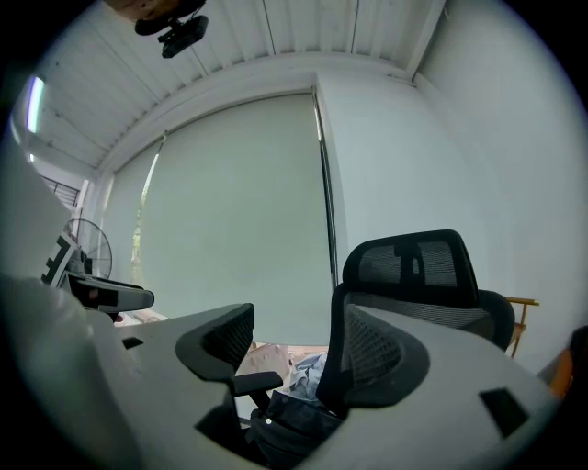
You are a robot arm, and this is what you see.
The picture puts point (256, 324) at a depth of 71.0 centimetres.
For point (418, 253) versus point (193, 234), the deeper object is point (193, 234).
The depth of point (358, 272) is 41.5 centimetres.
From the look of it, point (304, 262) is 75.2 centimetres from the camera.
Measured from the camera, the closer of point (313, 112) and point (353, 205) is point (353, 205).
